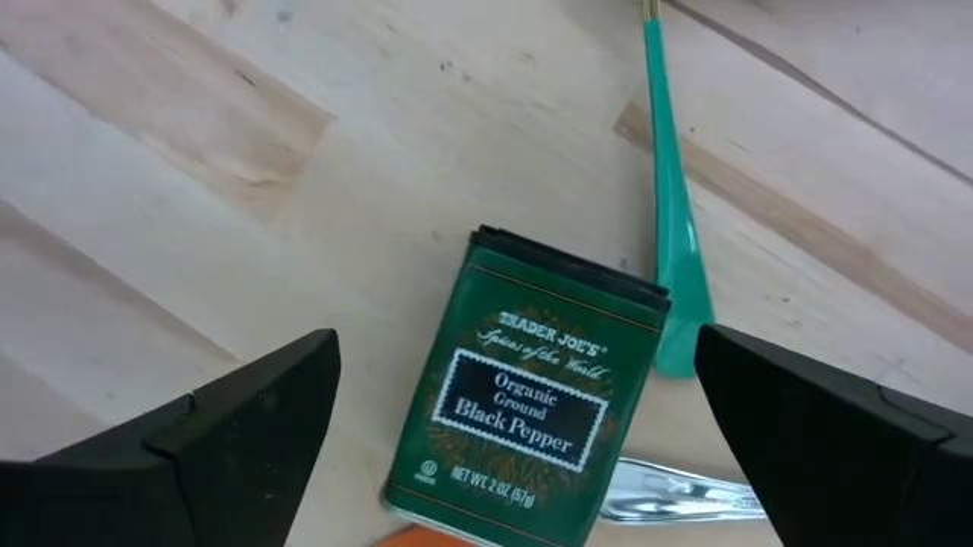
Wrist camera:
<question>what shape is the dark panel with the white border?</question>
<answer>a rectangle</answer>
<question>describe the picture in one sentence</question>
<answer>A gripper's two dark fingers are on either side of a green Trader Joe's pepper tin on pale wood, with a teal handle, a shiny metal handle and a bit of something orange partly visible around it.</answer>
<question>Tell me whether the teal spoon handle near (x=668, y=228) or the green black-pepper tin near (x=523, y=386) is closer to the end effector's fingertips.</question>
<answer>the green black-pepper tin</answer>
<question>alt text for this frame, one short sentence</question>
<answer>A green tin of Trader Joe's ground black pepper lies on a wooden surface between two black gripper fingers.</answer>
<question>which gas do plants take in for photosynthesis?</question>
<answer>carbon dioxide</answer>
